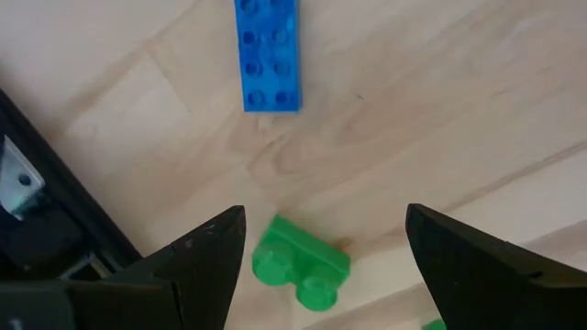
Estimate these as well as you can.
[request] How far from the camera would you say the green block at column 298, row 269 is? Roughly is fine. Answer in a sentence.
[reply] The camera is separated from the green block at column 298, row 269 by 20 cm.
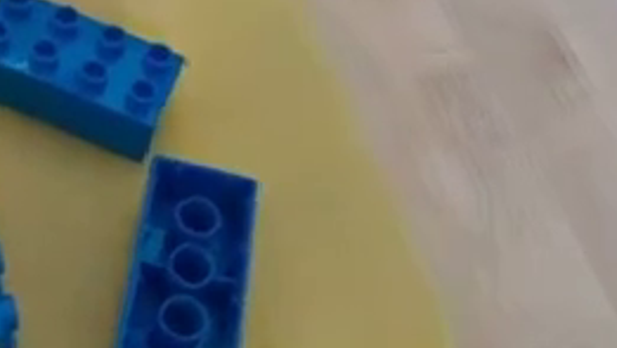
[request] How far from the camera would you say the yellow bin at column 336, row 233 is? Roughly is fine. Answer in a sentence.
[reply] The camera is separated from the yellow bin at column 336, row 233 by 26 cm.
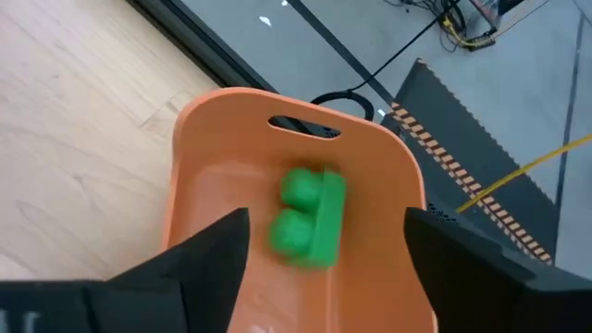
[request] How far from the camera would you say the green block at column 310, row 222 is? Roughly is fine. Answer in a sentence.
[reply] The camera is separated from the green block at column 310, row 222 by 19 cm.
